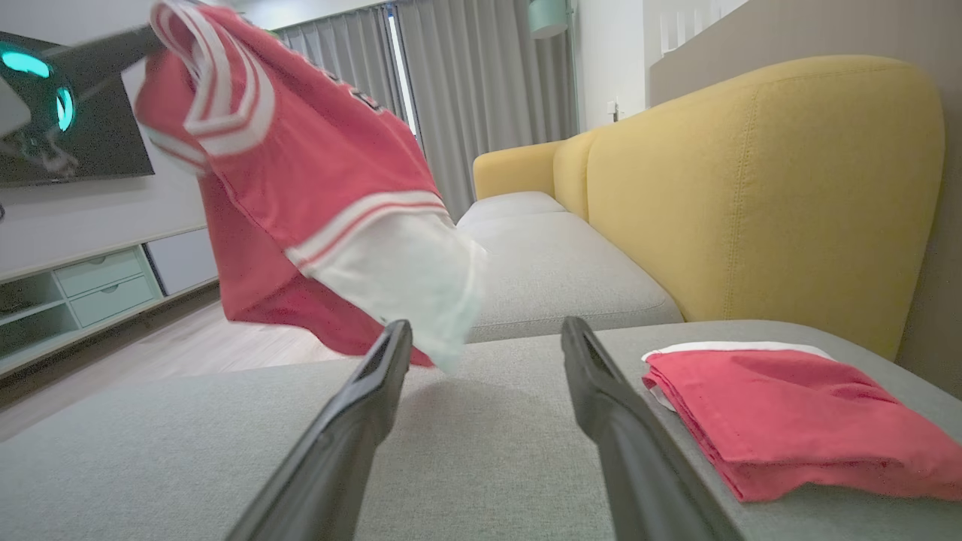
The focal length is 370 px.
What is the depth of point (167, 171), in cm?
248.9
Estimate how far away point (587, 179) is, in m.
1.584
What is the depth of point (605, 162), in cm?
121.0
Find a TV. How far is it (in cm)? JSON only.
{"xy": [101, 140], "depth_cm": 201.3}
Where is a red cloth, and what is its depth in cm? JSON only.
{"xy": [793, 421], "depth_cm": 23.0}
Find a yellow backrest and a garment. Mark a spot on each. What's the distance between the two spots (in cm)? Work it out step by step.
Yellow backrest: pixel (760, 192), depth ≈ 49.7 cm
Garment: pixel (346, 256), depth ≈ 23.7 cm
Offset across the image ≈ 48.4 cm
Depth offset = 49.7 − 23.7 = 26.0 cm
Straight-line distance = √(offset across the image² + depth offset²) = √(48.4² + 26.0²) = 54.9 cm
